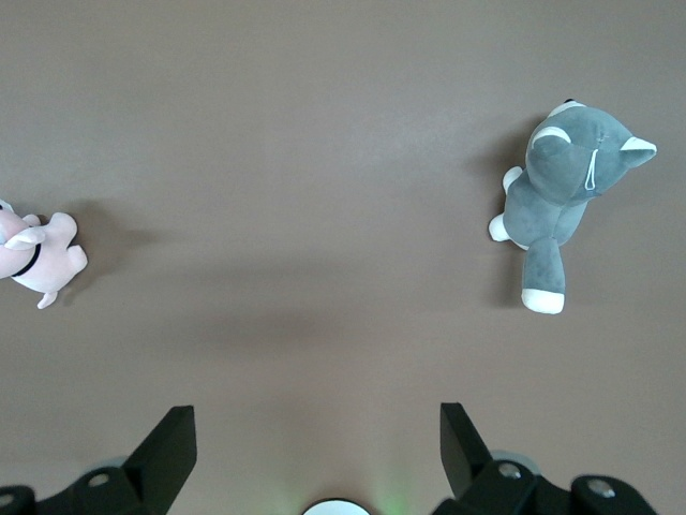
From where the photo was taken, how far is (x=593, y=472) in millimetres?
694

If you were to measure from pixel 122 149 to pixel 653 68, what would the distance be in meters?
0.787

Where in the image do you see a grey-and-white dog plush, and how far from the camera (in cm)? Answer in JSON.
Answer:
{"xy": [563, 193], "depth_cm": 50.1}

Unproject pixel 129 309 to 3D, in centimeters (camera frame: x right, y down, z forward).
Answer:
(-35.1, 8.2, 66.8)

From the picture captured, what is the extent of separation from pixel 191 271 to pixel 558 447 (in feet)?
2.200

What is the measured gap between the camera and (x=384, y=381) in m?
0.677

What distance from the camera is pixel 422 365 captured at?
670mm

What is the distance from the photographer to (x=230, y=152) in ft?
2.046

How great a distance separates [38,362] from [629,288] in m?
0.967

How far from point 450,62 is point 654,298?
18.90 inches

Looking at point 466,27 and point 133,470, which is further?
point 466,27

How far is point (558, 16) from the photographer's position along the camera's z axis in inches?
22.85

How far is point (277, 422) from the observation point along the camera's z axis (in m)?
0.694

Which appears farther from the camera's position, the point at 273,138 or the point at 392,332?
the point at 392,332

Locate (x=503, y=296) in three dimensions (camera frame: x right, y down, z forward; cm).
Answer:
(24.7, 5.9, 64.8)

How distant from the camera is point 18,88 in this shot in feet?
2.020

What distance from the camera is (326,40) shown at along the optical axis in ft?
1.950

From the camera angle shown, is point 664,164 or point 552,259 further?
point 664,164
